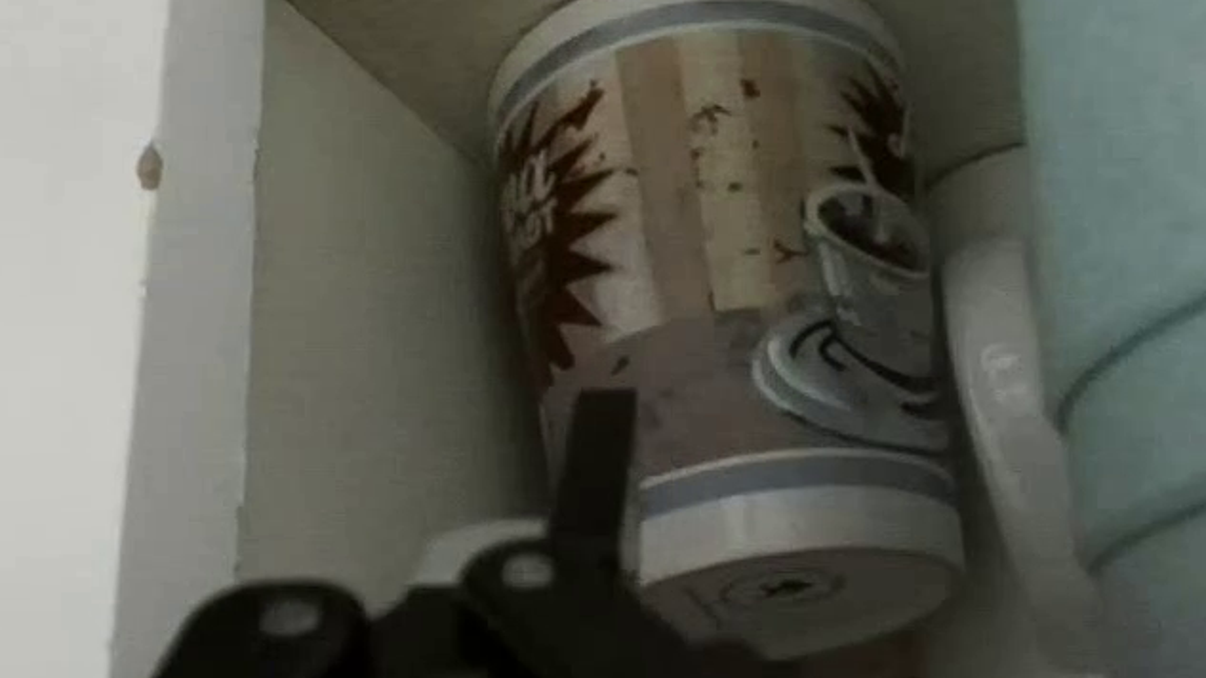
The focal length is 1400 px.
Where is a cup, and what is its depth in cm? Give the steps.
Location: (696, 96)
Edge pixels: (527, 344), (930, 281)
Size in pixels = √((930 - 527)² + (344 - 281)²) = 408 px
True size ≈ 7.5 cm
Distance from the camera = focal length × true size / size in pixels = 1400 × 7.5 / 408 = 25.7 cm
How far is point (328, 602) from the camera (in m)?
0.112
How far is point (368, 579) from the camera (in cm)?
22.1
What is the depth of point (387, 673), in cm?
11.2
